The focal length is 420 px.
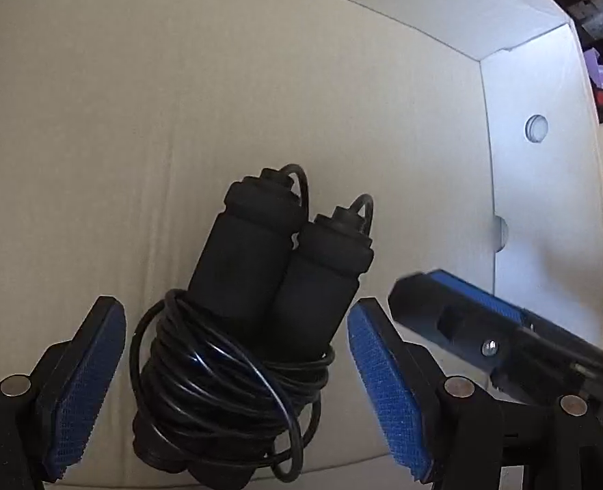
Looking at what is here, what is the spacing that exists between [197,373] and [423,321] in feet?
0.32

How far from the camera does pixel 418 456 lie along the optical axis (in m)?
0.08

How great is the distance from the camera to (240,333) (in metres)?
0.15

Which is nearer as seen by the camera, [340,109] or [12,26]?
[12,26]

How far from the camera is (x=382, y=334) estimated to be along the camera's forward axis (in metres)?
0.11

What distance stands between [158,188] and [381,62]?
6.39 inches

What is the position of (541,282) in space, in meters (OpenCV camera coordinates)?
(0.174, 0.032, 0.269)

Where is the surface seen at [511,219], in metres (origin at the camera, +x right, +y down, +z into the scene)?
(0.160, -0.014, 0.293)

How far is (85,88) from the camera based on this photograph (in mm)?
156

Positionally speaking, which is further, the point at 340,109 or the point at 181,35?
the point at 340,109

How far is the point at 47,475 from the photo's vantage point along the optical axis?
62mm

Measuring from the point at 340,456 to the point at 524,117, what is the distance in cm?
26.5

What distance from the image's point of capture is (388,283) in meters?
0.24

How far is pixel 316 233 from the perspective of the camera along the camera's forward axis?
0.16m

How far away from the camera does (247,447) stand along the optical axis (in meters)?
0.15

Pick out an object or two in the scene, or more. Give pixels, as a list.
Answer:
- thin black cord (219, 393)
- jump rope (247, 338)

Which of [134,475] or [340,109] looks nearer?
[134,475]
